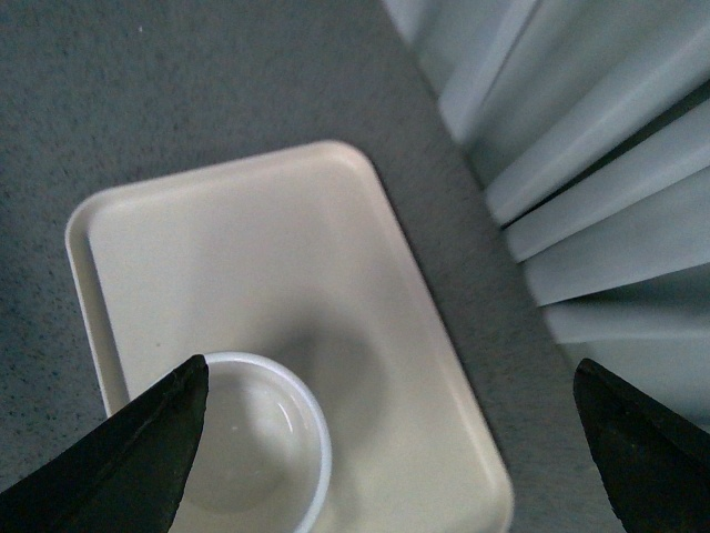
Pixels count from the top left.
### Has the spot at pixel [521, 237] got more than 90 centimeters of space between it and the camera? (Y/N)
N.

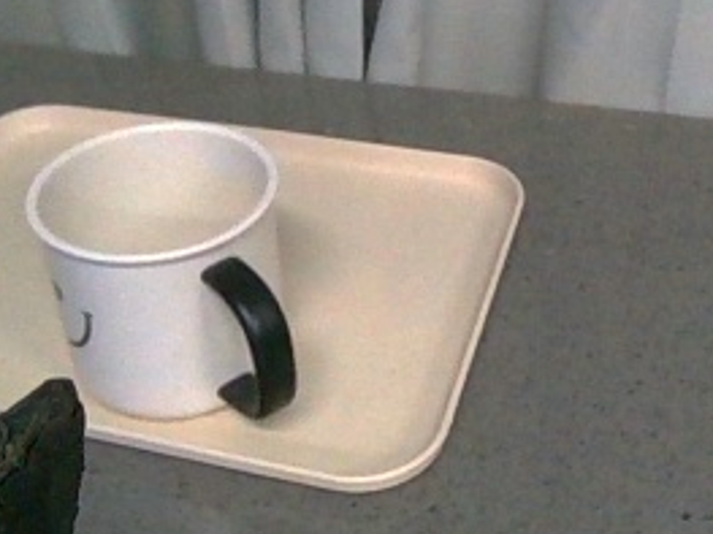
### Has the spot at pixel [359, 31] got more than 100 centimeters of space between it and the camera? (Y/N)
N.

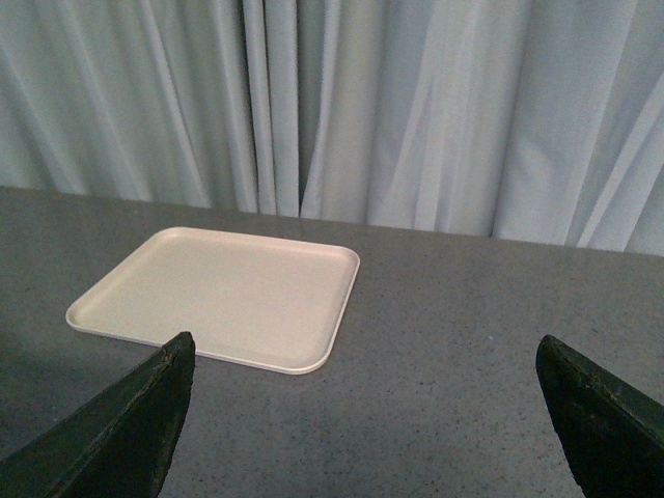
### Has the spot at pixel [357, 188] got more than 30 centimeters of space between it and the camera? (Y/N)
Y.

